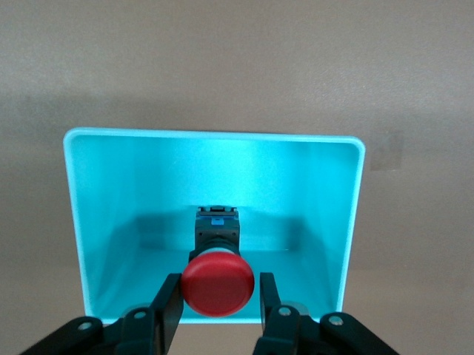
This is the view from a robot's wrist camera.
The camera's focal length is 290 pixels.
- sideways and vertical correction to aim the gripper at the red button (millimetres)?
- left by 0 millimetres, up by 12 millimetres
